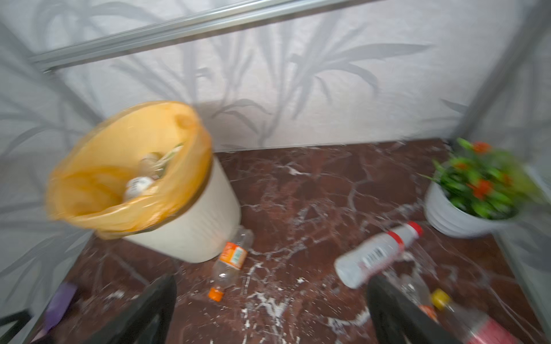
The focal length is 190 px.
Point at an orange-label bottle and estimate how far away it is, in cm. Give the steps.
Location: (234, 254)
Edges: (223, 249), (244, 260)
Size in pixels = √((244 − 223)² + (260 − 249)²) = 24 px
Real size ≈ 5.5 cm
Depth = focal length × real size ÷ size in pixels = 190 × 5.5 ÷ 24 = 43.5 cm
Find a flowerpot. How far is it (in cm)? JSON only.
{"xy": [450, 220], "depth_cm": 37.6}
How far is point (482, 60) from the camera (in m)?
0.437
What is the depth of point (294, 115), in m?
0.620
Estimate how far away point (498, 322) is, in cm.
34.0
